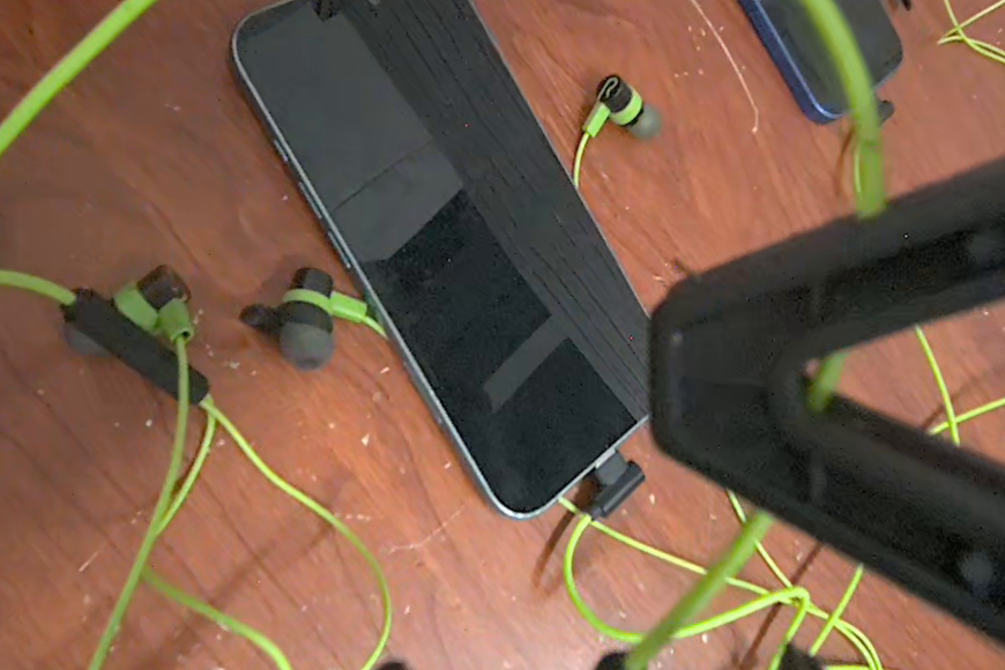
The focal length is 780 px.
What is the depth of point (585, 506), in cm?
22.4
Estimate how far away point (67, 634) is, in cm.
16.1
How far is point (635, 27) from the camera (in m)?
0.278
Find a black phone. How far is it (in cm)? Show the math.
Location: (437, 233)
Endpoints: (366, 300), (573, 183)
Span in pixels = √((573 - 366)² + (300 - 183)²) = 238 px
Physical span ≈ 6.9 cm
Distance from the camera = focal length · physical span / span in pixels = 780 · 6.9 / 238 = 22.6 cm
